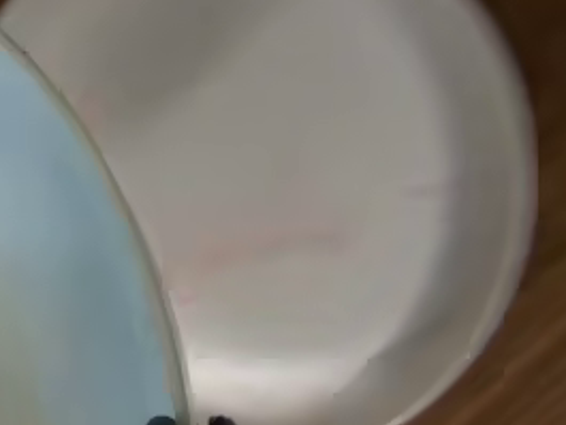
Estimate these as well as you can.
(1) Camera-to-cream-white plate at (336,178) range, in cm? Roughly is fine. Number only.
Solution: 23
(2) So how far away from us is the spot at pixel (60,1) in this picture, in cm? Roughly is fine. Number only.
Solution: 24
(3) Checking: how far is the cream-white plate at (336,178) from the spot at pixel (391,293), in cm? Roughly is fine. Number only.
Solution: 4
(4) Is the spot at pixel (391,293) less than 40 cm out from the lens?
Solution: yes
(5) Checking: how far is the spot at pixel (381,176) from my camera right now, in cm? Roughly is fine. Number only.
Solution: 23
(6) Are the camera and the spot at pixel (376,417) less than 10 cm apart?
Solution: no
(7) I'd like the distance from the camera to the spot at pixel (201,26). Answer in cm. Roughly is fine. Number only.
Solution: 23
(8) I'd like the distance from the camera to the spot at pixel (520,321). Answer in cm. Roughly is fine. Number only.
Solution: 23
